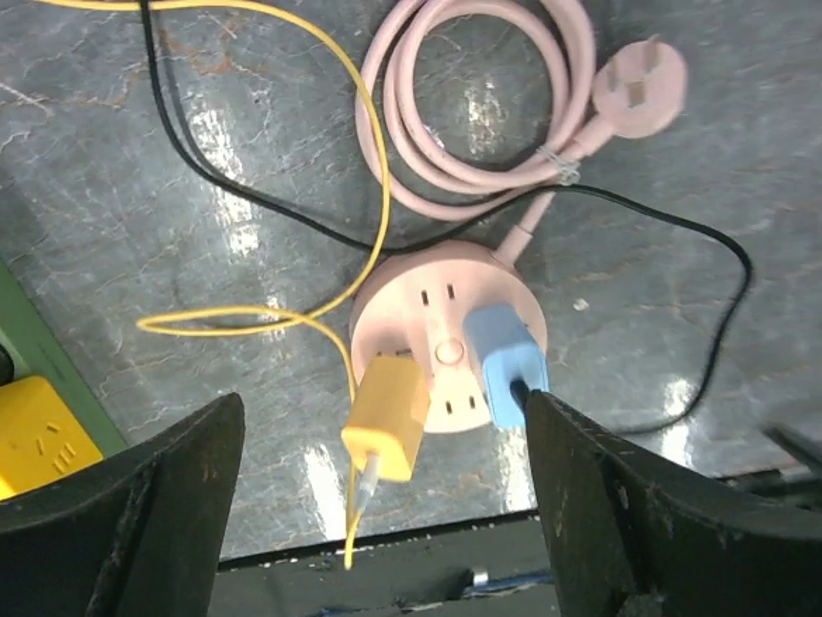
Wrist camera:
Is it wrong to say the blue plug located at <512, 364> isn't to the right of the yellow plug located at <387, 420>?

yes

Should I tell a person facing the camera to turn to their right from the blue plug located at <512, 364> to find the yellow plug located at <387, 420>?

yes

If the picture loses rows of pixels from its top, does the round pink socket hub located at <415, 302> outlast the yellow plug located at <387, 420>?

no

